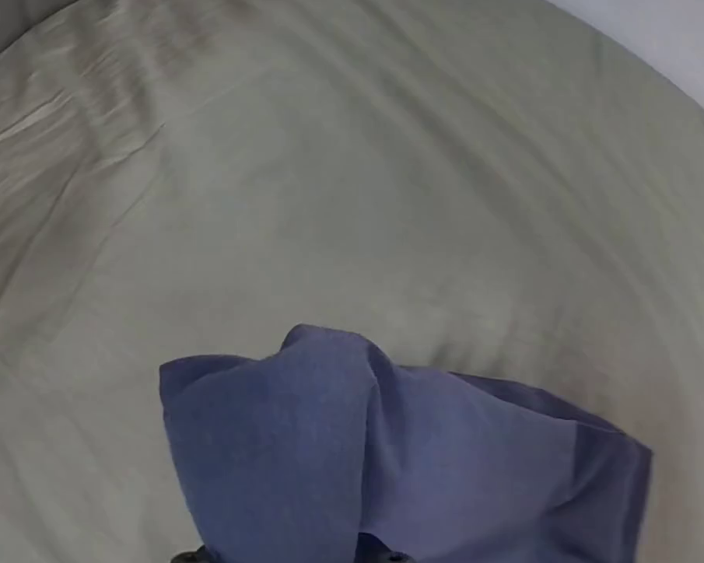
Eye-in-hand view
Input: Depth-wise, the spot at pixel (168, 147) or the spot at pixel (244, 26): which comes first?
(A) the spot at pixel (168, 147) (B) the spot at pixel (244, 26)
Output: A
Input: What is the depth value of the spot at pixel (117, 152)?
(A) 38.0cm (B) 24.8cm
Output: B
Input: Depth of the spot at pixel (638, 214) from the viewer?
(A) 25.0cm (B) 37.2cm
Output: B
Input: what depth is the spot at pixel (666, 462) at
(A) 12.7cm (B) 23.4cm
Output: B
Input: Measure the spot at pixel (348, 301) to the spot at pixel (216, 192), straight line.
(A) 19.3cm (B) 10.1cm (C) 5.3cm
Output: B
